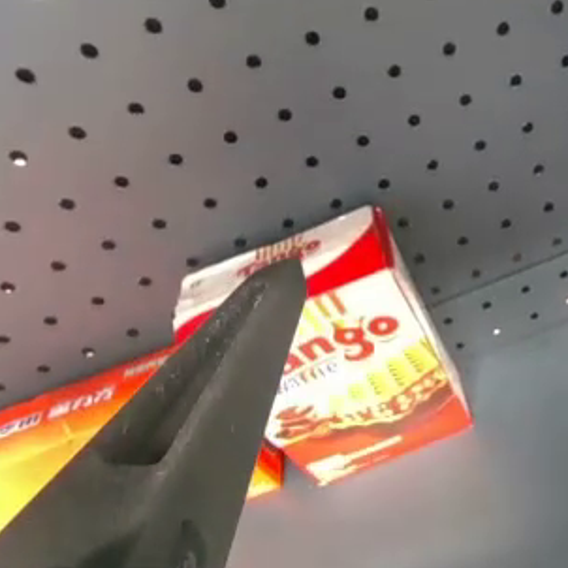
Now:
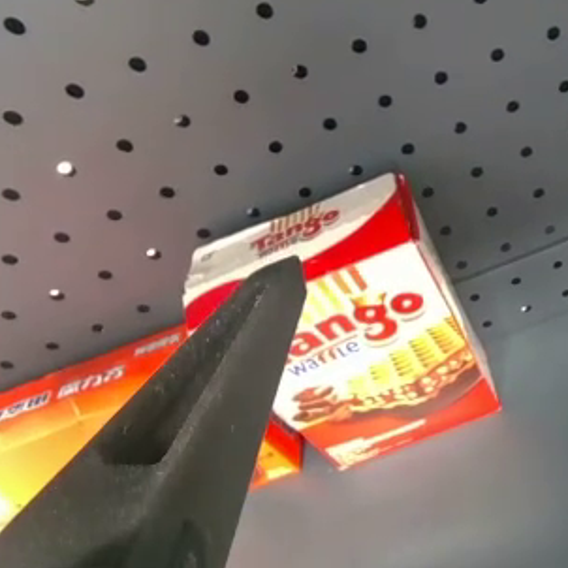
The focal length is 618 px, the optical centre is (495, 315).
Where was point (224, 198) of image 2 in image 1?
[212, 229]
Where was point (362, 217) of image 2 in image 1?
[341, 246]
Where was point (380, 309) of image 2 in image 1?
[358, 331]
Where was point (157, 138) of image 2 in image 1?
[151, 175]
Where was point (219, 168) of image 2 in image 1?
[208, 201]
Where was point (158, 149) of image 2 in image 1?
[152, 185]
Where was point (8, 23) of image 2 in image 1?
[19, 73]
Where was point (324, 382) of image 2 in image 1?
[305, 401]
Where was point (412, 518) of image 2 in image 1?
[389, 529]
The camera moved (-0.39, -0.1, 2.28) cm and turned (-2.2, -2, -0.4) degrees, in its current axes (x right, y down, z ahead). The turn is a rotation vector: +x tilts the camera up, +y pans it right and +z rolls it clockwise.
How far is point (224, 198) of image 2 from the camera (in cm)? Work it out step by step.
In image 1: (212, 229)
Lens distortion: small
Without the rotation = (212, 229) rotated by (2.2, 2, 0.4) degrees = (237, 204)
Parallax in x = 237 - 224 = 13 px
Pixels from centre = 237 - 495 = -258 px
Depth = (focal length · move right - pixels from centre · move ahead) / parallax = (618 · (-0.39) - (-258) · 2.28) / 13 = (-241.02 - (-588.24)) / 13 = 347.22 / 13 = 26.7 cm
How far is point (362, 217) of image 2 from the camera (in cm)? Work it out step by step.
In image 1: (341, 246)
Lens distortion: small
Without the rotation = (341, 246) rotated by (2.2, 2, 0.4) degrees = (364, 222)
Parallax in y = 222 - 217 = 5 px, too small to triangulate
Estimated depth ≈ 25.5 cm
